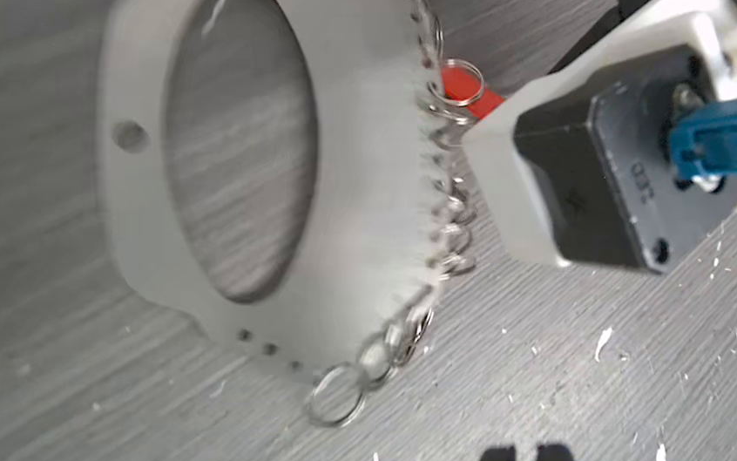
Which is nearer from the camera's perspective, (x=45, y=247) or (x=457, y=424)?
(x=45, y=247)

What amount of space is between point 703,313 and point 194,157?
250mm

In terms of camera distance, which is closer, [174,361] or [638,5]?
[638,5]

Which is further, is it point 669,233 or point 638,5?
point 638,5

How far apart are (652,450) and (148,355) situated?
21.6cm

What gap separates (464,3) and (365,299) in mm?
134

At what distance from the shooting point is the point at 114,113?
0.743 ft

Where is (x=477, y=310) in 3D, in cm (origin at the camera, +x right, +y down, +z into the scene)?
(4.8, 3.2, 25.2)

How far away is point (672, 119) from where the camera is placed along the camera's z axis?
0.097m

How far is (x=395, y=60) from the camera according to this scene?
0.819 feet

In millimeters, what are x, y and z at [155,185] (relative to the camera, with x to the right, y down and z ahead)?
(-69, -16, 228)

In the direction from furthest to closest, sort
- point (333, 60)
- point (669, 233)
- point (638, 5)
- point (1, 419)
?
point (333, 60) > point (1, 419) > point (638, 5) > point (669, 233)

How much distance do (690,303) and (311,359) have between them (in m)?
0.190

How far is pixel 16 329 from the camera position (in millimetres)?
216

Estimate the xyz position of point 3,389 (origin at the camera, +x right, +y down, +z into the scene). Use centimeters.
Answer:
(-10.2, 4.1, 21.4)

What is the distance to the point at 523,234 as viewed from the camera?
0.115 metres

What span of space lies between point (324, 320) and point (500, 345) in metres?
0.075

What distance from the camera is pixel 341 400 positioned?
0.236 m

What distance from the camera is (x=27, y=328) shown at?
0.216 metres

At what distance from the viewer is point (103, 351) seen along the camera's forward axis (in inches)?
8.68

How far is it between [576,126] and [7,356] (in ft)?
0.624

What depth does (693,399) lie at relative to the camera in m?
0.276

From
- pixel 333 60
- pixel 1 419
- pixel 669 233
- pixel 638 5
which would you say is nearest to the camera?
pixel 669 233
